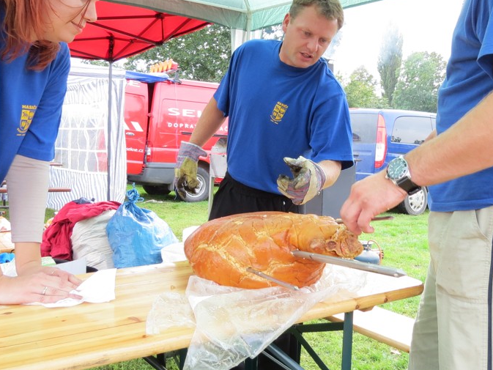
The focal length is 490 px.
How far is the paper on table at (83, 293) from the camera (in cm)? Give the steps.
Endpoints: (29, 304), (115, 294)
Physical size ≈ 28.8 cm
Size in pixels = √((115 − 29)² + (304 − 294)²) = 87 px
Depth = focal length × physical size / size in pixels = 490 × 28.8 / 87 = 162.2 cm
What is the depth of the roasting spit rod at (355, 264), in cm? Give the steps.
Endpoints: (292, 252), (405, 274)
Physical size ≈ 33.5 cm
Size in pixels = √((405 − 292)² + (274 − 252)²) = 115 px
Depth = focal length × physical size / size in pixels = 490 × 33.5 / 115 = 142.7 cm
